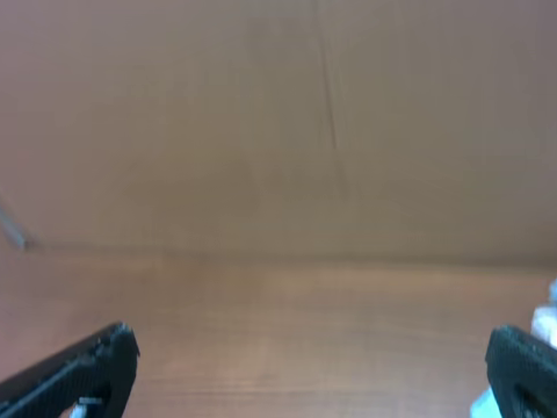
* **depth offset point (279, 279) relative to point (261, 122) (cm):** 14.6
* **depth offset point (357, 230) relative to point (179, 388) (cm):** 9.3
* **additional distance point (37, 196) beyond point (328, 158) (cm):** 29.3
* **depth at point (98, 252) (cm):** 95.2
* **distance between point (98, 252) and point (279, 279) (cm):** 49.2
* **point (179, 388) → point (357, 230) length (cm):** 38.4
* **true distance point (261, 122) to point (328, 158) (cm):** 11.8
